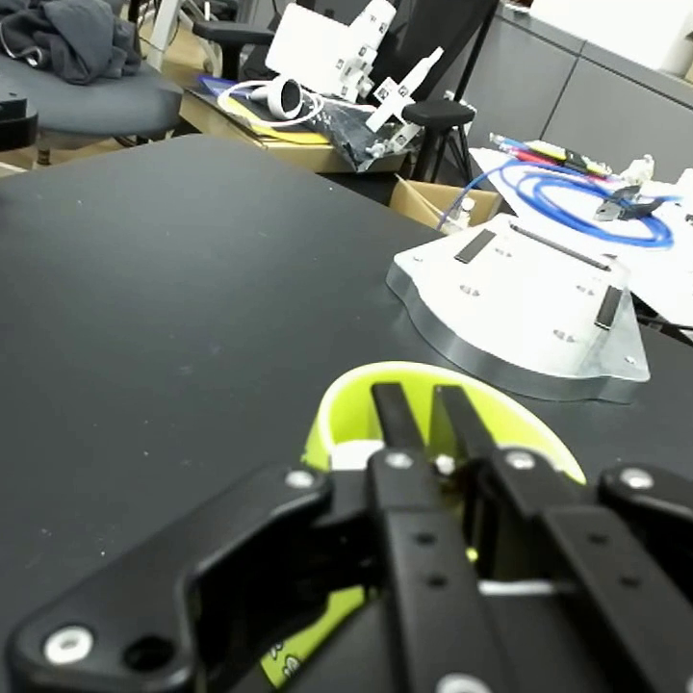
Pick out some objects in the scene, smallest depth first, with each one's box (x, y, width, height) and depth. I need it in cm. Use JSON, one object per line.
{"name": "blue cable", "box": [437, 160, 237, 88], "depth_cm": 92.4}
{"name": "cardboard box", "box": [180, 91, 224, 82], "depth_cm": 153.6}
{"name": "cardboard box", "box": [389, 178, 112, 50], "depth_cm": 154.7}
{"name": "white robot part", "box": [366, 47, 78, 85], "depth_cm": 155.6}
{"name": "white robot part", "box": [266, 0, 130, 102], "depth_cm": 162.6}

